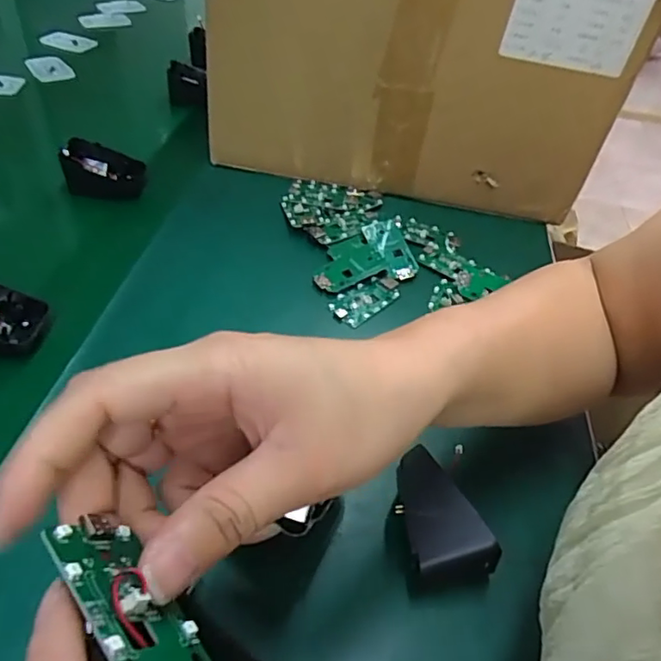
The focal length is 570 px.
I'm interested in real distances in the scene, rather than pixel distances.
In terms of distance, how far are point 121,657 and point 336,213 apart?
1.388 ft

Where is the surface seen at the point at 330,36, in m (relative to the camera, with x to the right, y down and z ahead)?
(0.000, -0.243, 0.468)

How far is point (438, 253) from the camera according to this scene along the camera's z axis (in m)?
0.493

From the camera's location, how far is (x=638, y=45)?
0.438m

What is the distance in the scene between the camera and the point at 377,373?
0.184 m

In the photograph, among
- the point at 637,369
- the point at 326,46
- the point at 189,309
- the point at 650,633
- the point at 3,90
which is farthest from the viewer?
the point at 3,90

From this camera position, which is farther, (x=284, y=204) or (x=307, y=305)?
(x=284, y=204)

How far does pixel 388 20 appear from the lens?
17.61 inches

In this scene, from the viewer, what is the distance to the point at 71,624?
133 mm

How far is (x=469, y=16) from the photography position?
43.8 cm

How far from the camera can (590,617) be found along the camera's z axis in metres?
0.172

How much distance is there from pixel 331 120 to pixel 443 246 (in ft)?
0.506

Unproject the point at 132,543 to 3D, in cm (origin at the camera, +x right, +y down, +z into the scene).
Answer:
(-5.9, 6.3, 16.7)

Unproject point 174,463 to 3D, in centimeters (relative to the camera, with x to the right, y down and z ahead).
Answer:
(-5.4, 4.6, 19.5)

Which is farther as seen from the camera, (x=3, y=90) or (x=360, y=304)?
(x=3, y=90)

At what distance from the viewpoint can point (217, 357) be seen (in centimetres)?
16.6

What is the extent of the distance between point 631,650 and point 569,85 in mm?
435

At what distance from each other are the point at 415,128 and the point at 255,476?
415 millimetres

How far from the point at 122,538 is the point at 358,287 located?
31.1cm

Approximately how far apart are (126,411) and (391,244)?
1.170 feet

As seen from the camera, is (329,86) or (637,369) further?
(329,86)

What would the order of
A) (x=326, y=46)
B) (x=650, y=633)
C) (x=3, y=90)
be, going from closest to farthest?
1. (x=650, y=633)
2. (x=326, y=46)
3. (x=3, y=90)

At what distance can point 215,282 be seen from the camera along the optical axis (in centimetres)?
44.0
